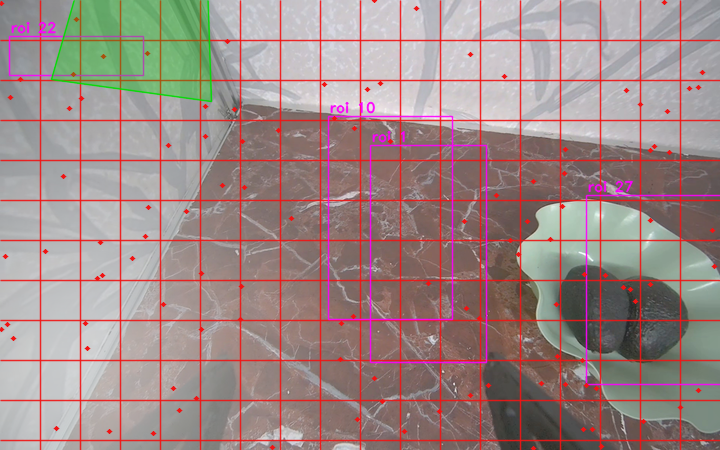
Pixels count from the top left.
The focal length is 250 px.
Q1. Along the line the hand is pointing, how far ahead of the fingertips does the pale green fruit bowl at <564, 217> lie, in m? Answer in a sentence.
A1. Along the gripper's pointing direction, the pale green fruit bowl at <564, 217> lies ahead of the fingertips by 0.233 m.

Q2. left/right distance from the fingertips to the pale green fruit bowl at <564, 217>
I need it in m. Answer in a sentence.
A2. Seen from the wrist camera, the pale green fruit bowl at <564, 217> is offset from the fingertips by 0.273 m right.

